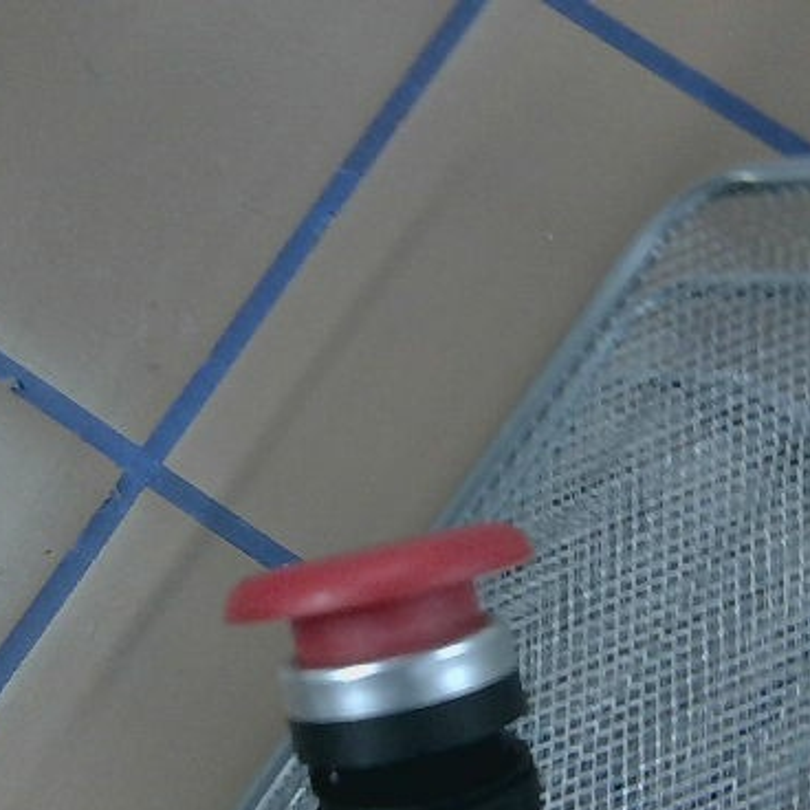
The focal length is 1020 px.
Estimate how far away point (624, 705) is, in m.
0.351
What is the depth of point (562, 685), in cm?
35.6
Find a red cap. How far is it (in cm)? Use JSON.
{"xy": [395, 599], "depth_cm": 13.7}
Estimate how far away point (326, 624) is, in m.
0.139
